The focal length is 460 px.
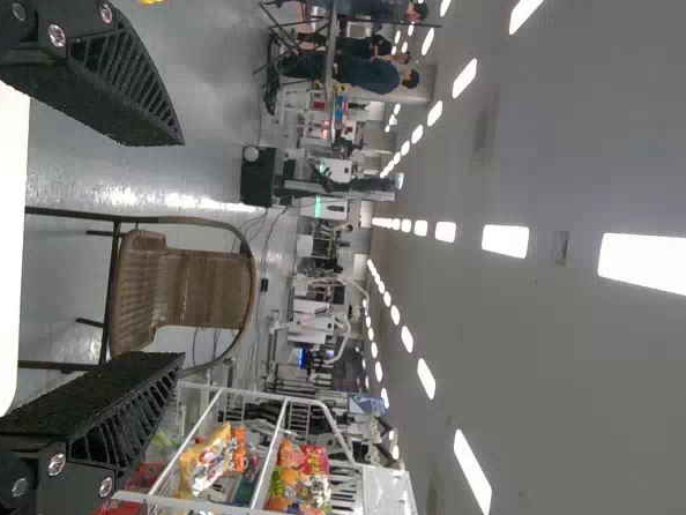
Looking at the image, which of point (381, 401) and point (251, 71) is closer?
point (251, 71)

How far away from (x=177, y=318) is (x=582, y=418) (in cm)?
260.5

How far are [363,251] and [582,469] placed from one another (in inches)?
257.60

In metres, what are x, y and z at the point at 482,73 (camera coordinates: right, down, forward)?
(1.765, -2.348, 5.719)

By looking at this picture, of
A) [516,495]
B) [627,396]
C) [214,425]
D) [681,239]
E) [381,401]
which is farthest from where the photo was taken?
[381,401]

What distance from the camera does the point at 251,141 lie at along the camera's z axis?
4678 millimetres

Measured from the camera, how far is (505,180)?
4667 mm

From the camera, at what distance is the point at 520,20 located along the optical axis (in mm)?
4616

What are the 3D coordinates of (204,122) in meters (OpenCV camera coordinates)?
(-0.990, -0.968, 3.225)

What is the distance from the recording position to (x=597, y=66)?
317.6 cm

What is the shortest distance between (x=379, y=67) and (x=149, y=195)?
377.3cm

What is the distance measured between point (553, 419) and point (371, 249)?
20.110 feet

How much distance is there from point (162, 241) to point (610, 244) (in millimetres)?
2547

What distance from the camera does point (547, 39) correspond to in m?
3.994

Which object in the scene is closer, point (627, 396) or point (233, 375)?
point (627, 396)

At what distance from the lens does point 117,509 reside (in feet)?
4.366

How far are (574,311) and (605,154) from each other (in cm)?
108.2

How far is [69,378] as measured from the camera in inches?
74.32

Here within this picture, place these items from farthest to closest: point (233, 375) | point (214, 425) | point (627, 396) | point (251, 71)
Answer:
point (233, 375), point (251, 71), point (627, 396), point (214, 425)

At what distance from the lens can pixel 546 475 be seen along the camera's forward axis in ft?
10.864

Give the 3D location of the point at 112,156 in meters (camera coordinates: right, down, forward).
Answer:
(-1.050, -0.462, 2.042)

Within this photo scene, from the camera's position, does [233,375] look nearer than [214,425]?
No

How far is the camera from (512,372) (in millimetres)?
4067
